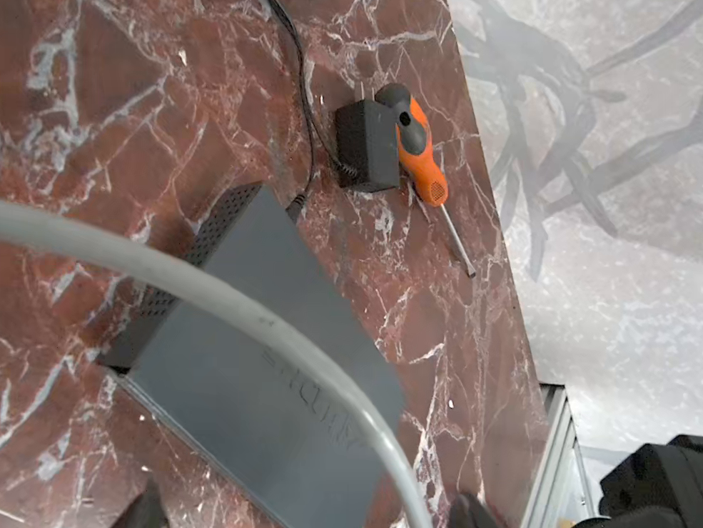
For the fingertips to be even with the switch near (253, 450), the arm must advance 8.5 cm.
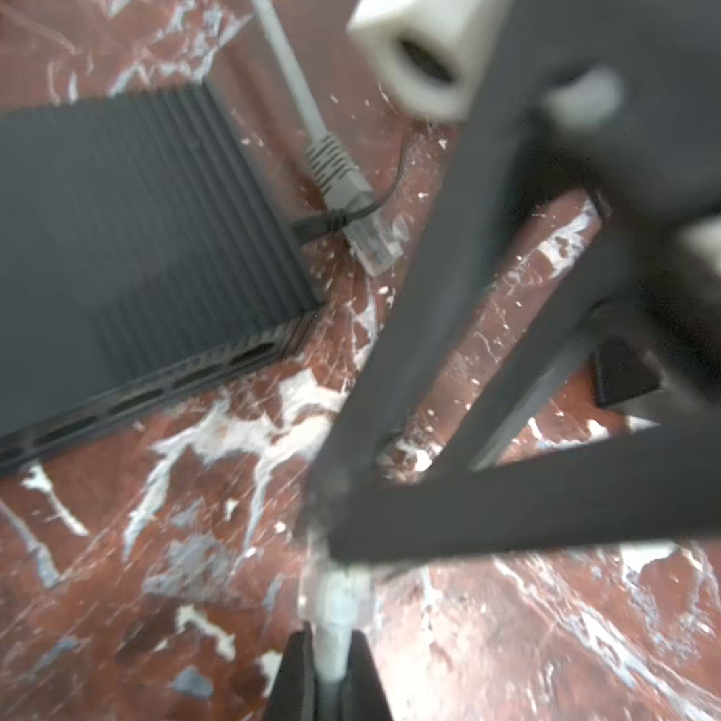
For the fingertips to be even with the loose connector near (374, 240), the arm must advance 8.7 cm.
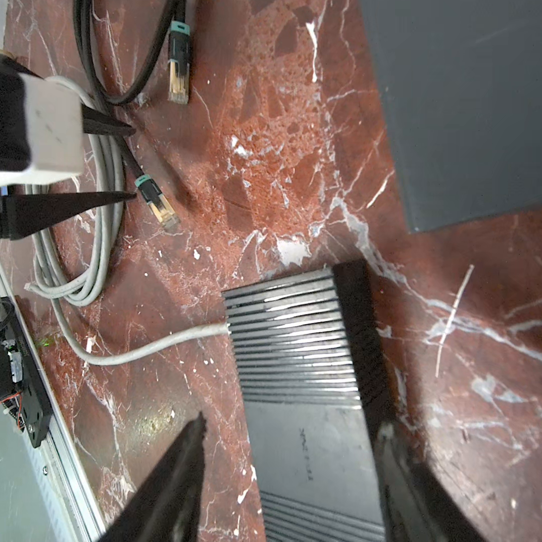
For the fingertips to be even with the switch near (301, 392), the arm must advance 3.9 cm.
